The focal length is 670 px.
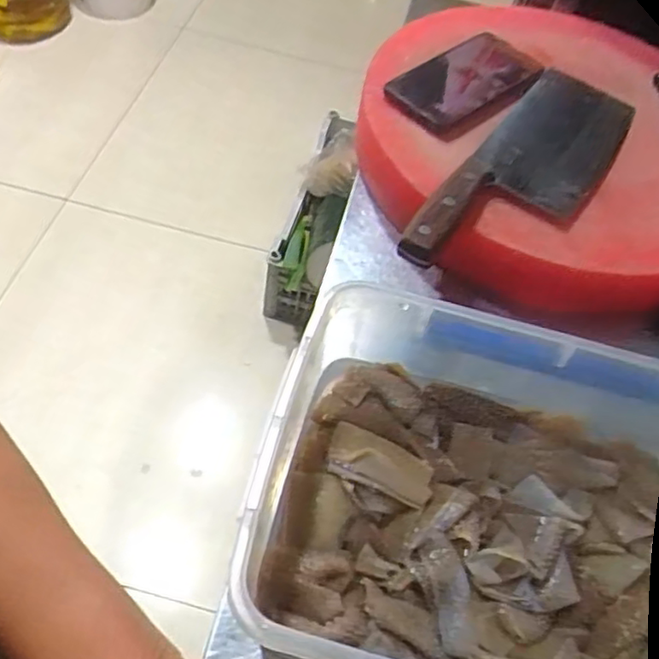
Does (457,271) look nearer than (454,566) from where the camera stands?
No

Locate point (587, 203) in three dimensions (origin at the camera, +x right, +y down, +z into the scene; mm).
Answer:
(209, -102, 544)

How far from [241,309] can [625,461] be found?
109.7cm

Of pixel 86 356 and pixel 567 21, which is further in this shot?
pixel 86 356

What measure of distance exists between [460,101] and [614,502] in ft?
1.208

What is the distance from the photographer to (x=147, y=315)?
4.801 ft

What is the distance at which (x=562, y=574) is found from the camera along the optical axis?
379 mm

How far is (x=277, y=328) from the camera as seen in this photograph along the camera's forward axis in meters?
1.453

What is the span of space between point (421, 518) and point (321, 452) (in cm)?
7.1

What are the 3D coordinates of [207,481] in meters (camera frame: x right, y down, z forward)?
(-0.234, 0.291, 1.282)

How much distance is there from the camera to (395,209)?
0.584 meters

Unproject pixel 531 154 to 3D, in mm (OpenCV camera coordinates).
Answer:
(171, -148, 569)

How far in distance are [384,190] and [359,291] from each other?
0.731 ft

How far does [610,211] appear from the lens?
0.545 m

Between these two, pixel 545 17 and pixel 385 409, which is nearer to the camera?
pixel 385 409

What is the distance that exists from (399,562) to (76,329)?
120.3 cm

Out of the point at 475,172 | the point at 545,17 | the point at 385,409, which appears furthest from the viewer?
the point at 545,17

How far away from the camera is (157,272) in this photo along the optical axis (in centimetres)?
153.2

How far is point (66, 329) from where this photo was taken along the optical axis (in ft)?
4.677

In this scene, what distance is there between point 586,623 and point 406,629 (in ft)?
0.337

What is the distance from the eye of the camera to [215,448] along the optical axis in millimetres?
1311

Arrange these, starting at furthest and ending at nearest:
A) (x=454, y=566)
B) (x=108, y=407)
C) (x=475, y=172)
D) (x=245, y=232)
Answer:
(x=245, y=232) > (x=108, y=407) > (x=475, y=172) > (x=454, y=566)

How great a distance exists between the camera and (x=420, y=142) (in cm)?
57.9
